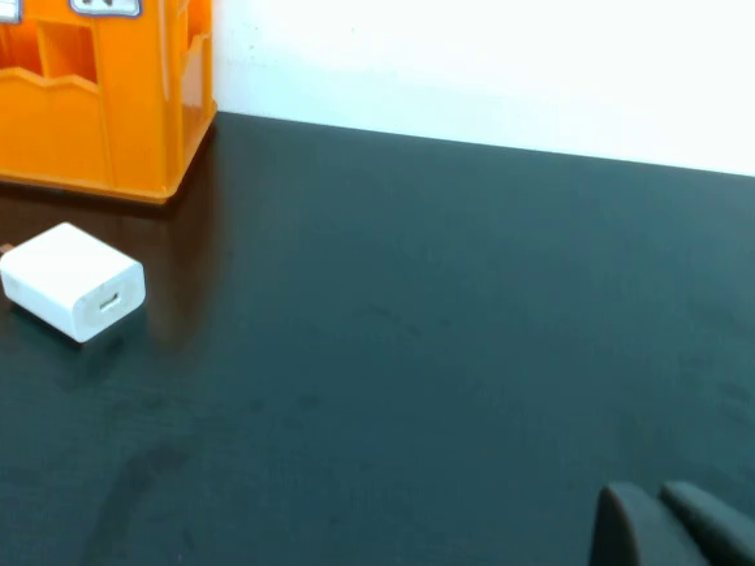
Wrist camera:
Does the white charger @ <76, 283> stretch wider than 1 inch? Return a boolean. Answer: true
